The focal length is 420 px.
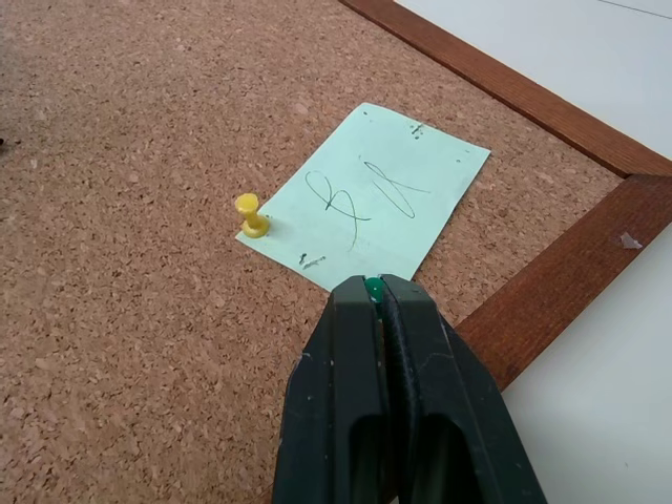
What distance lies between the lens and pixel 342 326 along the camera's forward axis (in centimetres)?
7.4

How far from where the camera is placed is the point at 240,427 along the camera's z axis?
9.1cm

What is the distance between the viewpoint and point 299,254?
11.6 cm

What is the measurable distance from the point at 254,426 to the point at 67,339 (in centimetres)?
5.3

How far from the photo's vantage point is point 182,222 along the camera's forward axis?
12.2 cm

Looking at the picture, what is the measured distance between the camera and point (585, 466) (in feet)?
0.304

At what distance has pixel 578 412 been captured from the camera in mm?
99

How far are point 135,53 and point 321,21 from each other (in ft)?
0.265

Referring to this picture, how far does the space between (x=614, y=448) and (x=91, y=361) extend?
12.5cm

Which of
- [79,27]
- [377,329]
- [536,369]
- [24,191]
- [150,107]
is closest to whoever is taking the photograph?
[377,329]

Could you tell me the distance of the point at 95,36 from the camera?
0.177 metres

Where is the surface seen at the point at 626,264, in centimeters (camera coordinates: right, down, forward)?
(8.1, 0.3, 11.2)

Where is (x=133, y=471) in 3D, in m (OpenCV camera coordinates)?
(-0.042, 0.046, 0.086)

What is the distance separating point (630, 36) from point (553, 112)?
0.106 meters

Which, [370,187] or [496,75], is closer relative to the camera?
[370,187]

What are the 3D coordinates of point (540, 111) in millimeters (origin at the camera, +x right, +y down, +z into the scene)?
(76, -51, 149)

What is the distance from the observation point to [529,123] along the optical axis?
14.9cm

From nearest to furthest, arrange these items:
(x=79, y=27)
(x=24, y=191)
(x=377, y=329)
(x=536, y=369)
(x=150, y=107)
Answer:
1. (x=377, y=329)
2. (x=536, y=369)
3. (x=24, y=191)
4. (x=150, y=107)
5. (x=79, y=27)

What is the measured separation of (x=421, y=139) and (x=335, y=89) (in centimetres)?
4.0

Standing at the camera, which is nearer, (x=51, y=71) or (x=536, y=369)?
(x=536, y=369)

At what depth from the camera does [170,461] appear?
8.7 centimetres

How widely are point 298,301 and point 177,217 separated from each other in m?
0.046

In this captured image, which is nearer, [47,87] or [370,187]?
[370,187]
